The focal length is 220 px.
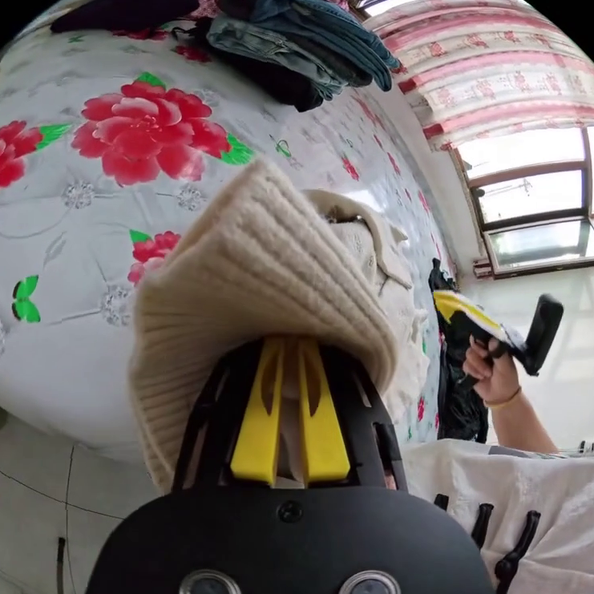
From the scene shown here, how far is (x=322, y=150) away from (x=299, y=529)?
23.17 inches

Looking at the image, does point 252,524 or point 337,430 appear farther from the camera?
point 337,430

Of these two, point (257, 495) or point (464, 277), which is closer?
point (257, 495)

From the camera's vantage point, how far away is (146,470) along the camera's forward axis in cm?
12.5

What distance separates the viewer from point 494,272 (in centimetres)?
171.9

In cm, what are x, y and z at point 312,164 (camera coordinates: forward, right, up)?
(41.5, 3.0, 26.5)

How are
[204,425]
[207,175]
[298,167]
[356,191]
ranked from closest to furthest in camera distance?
[204,425], [207,175], [298,167], [356,191]

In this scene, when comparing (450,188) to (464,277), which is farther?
(464,277)

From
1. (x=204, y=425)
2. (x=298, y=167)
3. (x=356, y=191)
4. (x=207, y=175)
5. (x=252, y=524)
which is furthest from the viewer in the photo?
(x=356, y=191)

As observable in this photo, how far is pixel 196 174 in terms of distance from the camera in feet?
0.76

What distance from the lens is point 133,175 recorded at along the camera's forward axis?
17.7cm

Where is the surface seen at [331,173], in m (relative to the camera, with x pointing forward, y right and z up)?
(0.463, 0.074, 0.275)

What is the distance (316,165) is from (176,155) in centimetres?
29.2

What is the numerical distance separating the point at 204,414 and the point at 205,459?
0.02 meters

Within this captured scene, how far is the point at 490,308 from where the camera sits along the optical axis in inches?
73.43

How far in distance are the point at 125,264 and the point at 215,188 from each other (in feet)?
0.45

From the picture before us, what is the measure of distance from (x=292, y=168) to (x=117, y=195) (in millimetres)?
282

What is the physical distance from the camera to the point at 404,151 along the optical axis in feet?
4.56

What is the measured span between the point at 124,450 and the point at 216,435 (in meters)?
0.15

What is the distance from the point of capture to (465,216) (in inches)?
67.74

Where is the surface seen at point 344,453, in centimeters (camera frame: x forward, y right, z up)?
(5.8, 1.5, -4.8)

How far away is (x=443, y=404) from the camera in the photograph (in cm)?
80.6

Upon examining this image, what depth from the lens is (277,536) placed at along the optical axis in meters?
0.03
